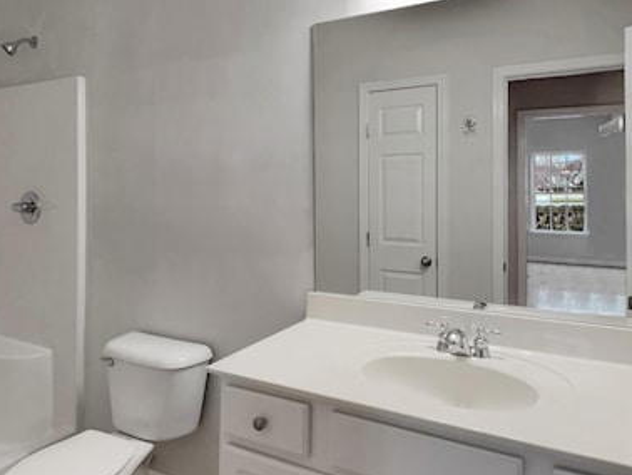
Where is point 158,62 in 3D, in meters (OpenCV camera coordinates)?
(-0.62, -0.68, 2.06)

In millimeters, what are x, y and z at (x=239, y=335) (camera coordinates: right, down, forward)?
(-284, 369, 1869)

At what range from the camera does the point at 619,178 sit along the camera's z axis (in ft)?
4.37

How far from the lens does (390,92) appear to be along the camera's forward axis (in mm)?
1612

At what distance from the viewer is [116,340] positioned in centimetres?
197

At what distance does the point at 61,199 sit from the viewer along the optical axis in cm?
228

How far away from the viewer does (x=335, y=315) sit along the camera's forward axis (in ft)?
5.48

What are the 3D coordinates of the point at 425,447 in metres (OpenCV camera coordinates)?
(0.21, 0.41, 0.96)

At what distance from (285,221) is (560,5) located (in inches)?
39.7

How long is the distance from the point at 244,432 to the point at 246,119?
3.67ft

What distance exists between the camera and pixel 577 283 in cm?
138

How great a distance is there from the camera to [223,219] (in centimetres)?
190

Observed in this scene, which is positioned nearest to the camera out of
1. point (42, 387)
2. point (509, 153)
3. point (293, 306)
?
point (509, 153)

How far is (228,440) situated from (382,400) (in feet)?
1.44

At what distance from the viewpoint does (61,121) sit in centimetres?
228

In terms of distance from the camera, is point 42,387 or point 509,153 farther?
point 42,387

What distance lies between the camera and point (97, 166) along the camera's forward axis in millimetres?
2215

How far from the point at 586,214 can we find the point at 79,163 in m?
1.96

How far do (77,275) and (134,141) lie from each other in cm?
64

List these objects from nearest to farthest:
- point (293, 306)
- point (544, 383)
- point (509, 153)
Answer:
1. point (544, 383)
2. point (509, 153)
3. point (293, 306)

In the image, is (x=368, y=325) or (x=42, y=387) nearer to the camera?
(x=368, y=325)

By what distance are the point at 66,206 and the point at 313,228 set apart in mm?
1222

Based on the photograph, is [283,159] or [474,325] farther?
[283,159]
